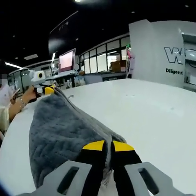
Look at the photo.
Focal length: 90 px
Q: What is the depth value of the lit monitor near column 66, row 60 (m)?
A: The lit monitor near column 66, row 60 is at a depth of 0.837 m.
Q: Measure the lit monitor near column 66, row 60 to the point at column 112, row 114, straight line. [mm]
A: The segment joining the lit monitor near column 66, row 60 and the point at column 112, row 114 has a length of 833 mm.
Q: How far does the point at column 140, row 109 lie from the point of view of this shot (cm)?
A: From the lens, the point at column 140, row 109 is about 27.0 cm away.
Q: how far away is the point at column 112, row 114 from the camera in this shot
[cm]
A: The range from the camera to the point at column 112, row 114 is 26.5 cm.
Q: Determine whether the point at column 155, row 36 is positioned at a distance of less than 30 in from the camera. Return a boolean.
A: false
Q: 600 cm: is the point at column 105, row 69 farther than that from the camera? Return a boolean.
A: false
